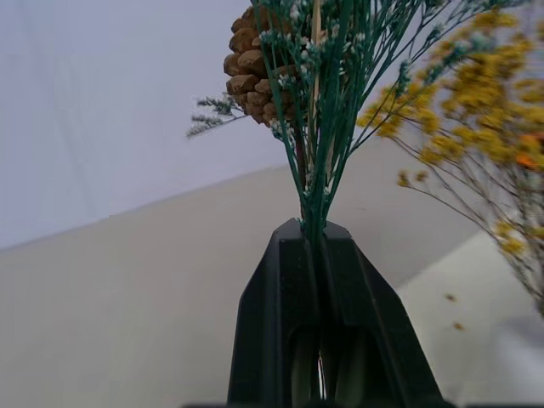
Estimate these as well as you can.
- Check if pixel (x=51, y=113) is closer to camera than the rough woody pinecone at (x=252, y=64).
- no
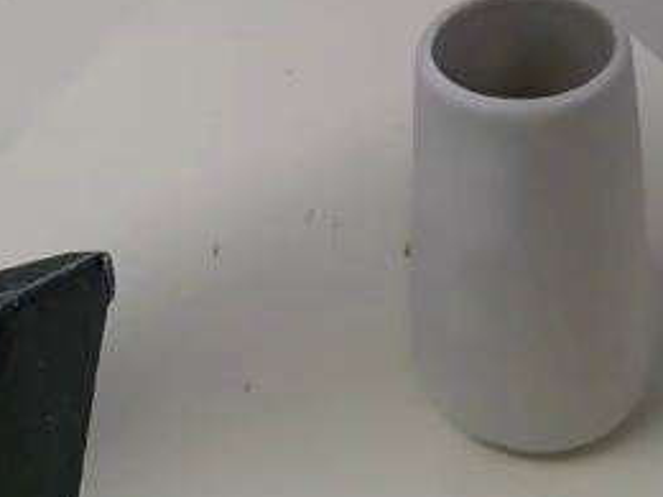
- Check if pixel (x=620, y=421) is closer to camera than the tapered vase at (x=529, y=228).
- no
